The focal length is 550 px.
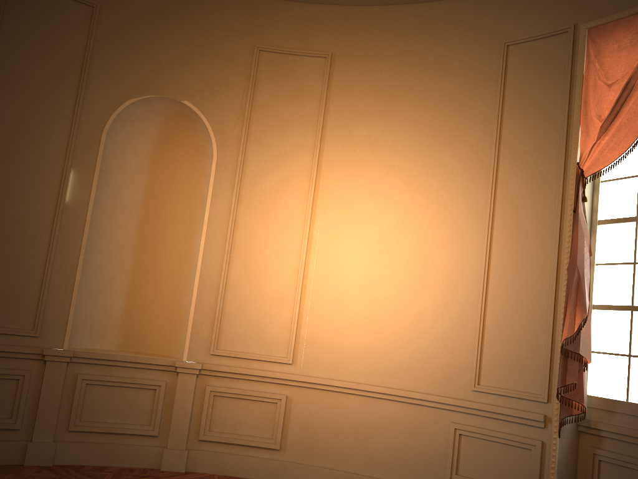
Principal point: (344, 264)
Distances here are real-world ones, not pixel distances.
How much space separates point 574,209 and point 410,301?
1.43 m

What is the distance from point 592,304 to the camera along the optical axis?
13.0 feet

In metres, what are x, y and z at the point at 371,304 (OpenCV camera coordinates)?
(0.22, 0.33, 4.64)

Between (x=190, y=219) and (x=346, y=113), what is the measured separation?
1.73m

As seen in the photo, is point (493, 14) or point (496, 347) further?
point (493, 14)

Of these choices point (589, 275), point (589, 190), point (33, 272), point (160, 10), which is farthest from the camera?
point (160, 10)

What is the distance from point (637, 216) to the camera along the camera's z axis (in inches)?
151

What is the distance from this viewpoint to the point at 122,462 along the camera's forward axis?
14.7 ft

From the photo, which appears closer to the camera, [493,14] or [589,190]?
[589,190]

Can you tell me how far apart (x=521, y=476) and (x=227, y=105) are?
3.87 m

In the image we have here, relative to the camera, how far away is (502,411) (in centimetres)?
399

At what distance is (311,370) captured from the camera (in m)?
4.68

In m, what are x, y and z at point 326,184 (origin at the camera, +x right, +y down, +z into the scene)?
(-0.16, -0.71, 4.89)

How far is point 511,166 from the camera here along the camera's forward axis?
14.1 feet

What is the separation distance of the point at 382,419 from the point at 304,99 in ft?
9.45

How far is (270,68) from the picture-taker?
16.6 feet

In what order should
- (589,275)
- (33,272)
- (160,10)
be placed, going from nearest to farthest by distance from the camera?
1. (589,275)
2. (33,272)
3. (160,10)

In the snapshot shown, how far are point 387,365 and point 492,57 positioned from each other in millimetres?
2682

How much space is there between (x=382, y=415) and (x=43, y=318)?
2803 millimetres

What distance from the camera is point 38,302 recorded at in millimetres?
4362

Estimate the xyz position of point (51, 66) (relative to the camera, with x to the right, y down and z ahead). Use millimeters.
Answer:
(-2378, -1610, 4483)

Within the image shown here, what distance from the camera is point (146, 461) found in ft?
14.8

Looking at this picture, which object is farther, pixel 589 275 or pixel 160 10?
pixel 160 10
